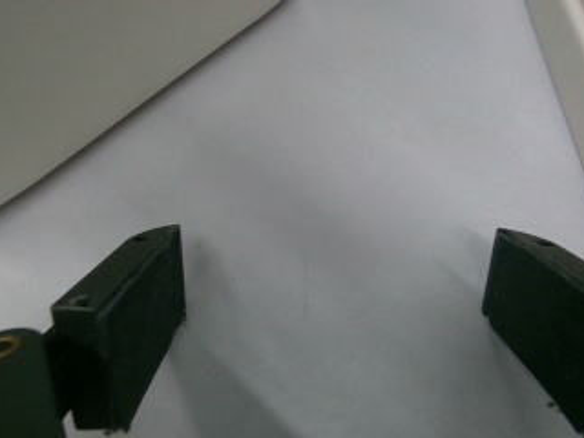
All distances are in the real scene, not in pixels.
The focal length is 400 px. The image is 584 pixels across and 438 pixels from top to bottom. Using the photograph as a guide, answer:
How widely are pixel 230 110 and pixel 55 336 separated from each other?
9.5 cm

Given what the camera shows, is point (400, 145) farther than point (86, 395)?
Yes

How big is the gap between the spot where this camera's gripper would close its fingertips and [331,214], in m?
0.012

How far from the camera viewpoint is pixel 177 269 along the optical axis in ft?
0.287

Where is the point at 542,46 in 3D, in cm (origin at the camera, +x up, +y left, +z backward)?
(6.6, -9.6, -14.9)

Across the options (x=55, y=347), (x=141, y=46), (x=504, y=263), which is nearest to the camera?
(x=55, y=347)

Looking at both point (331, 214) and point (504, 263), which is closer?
point (504, 263)

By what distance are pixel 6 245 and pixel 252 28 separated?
4.50 inches

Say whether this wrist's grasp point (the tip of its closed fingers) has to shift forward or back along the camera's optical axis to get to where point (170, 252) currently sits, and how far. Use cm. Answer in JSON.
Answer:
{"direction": "back", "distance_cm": 2.9}

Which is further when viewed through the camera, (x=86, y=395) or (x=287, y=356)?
(x=287, y=356)

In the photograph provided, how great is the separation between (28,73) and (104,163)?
32 millimetres

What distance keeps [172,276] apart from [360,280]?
0.051 metres

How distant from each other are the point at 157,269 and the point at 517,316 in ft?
0.239

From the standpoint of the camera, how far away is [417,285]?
0.109m

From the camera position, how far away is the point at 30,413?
4.6 cm

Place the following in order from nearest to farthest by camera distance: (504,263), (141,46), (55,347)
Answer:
(55,347) → (504,263) → (141,46)

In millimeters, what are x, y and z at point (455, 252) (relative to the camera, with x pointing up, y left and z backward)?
(-10, -47, -113)

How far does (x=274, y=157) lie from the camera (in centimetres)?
12.8

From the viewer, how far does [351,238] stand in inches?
4.54

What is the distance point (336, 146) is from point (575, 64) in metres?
0.085

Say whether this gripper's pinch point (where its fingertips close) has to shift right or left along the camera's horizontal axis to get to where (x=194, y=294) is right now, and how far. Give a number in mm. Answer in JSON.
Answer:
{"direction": "left", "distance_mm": 36}

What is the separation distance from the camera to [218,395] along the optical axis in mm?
96

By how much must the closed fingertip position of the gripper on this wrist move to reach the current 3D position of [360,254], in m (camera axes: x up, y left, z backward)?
(-0.002, -0.010, -0.001)

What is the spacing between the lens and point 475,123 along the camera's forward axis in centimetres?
13.4

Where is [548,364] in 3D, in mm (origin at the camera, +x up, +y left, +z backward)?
(-27, -47, -72)

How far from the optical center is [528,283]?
3.03 inches

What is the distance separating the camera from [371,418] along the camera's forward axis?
3.69 inches
